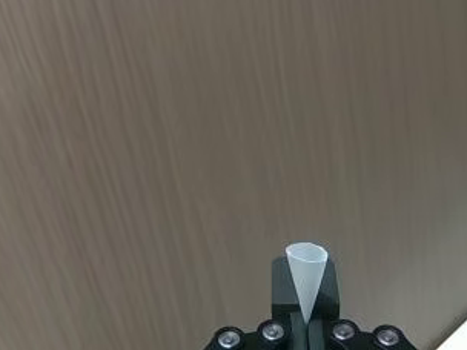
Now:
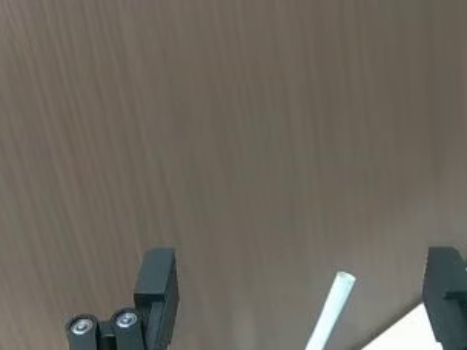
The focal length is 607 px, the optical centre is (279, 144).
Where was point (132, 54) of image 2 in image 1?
[164, 95]
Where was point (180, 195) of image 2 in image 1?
[219, 244]
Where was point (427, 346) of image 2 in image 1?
out of view
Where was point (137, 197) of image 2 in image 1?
[173, 252]
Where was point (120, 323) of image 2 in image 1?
on the gripper
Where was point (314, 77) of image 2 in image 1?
[355, 100]
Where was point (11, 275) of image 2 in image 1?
out of view
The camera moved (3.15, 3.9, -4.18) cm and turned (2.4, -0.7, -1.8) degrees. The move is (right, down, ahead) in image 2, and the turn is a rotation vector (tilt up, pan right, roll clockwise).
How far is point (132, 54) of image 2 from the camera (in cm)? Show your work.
Same point in image 1: (164, 95)
Lens distortion: small
Without the rotation = (164, 95) rotated by (-2.4, 0.7, 1.8) degrees = (173, 117)
Shift in y = 117 - 54 = 63 px
Pixels from centre = 117 - 144 = -27 px
Depth = (focal length × move down - pixels from centre × move ahead) / shift = (607 × 3.9 - (-27) × (-4.18)) / 63 = (2367.3 - 112.86) / 63 = 2254.44 / 63 = 35.8 cm
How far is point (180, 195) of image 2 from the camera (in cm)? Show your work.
Same point in image 1: (219, 244)
Lens distortion: small
Without the rotation = (219, 244) rotated by (-2.4, 0.7, 1.8) degrees = (223, 268)
Shift in y = 268 - 195 = 73 px
Pixels from centre = 268 - 144 = 124 px
Depth = (focal length × move down - pixels from centre × move ahead) / shift = (607 × 3.9 - 124 × (-4.18)) / 73 = (2367.3 - (-518.32)) / 73 = 2885.62 / 73 = 39.5 cm
